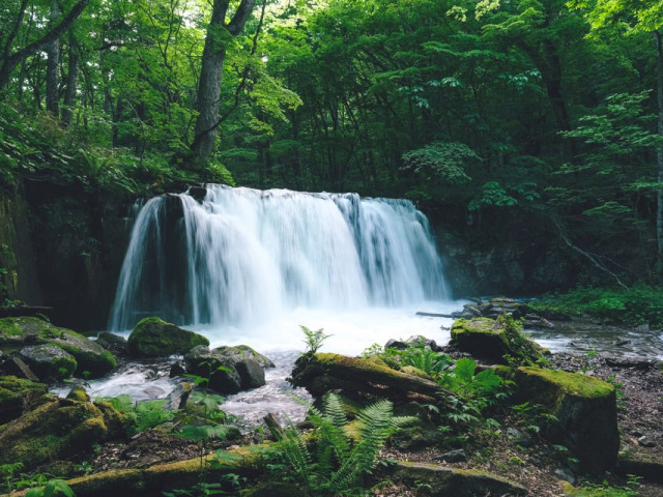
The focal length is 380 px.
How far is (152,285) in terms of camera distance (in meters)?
10.2

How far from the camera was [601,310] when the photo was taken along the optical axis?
1122 centimetres

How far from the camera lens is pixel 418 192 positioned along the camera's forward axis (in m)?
17.5

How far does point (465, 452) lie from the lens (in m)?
3.21

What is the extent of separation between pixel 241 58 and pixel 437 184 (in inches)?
390

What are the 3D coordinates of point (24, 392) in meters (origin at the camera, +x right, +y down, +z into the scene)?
(-2.73, 1.29, 3.50)

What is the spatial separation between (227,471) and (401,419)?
4.12 feet

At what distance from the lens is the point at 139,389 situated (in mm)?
5362

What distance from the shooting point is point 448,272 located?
55.6ft

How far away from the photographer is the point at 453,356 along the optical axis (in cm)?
647

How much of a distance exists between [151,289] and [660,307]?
1391 centimetres

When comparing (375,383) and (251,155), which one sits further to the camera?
(251,155)

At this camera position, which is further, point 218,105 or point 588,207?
point 588,207

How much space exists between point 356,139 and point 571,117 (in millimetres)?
10762

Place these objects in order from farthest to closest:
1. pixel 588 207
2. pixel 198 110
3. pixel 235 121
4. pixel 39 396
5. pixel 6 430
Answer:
1. pixel 235 121
2. pixel 588 207
3. pixel 198 110
4. pixel 39 396
5. pixel 6 430

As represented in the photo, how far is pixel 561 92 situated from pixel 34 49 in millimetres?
19662

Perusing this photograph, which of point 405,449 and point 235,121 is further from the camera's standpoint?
point 235,121

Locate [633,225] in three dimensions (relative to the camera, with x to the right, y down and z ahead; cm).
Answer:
(1135, -88, 1398)

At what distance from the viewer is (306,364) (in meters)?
4.81

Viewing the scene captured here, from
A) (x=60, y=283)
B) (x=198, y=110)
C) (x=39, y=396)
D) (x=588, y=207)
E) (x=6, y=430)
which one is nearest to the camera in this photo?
(x=6, y=430)

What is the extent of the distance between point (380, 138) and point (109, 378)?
720 inches

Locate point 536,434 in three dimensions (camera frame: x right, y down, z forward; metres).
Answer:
(1.93, 1.75, 3.54)

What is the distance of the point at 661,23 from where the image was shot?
316 inches
